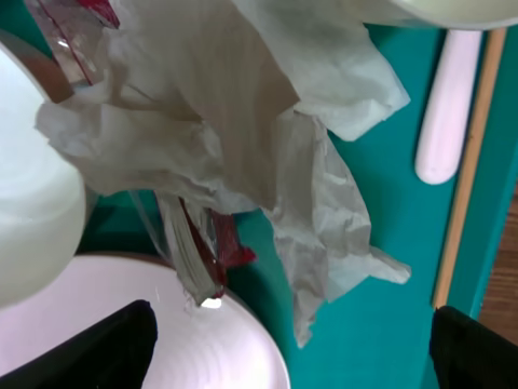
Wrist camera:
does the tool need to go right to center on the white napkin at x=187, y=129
no
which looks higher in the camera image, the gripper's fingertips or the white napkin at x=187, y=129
the white napkin at x=187, y=129
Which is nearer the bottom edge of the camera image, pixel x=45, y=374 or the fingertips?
pixel x=45, y=374
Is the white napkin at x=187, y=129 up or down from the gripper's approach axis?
up
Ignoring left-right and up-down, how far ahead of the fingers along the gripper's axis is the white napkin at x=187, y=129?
around 3.4 centimeters
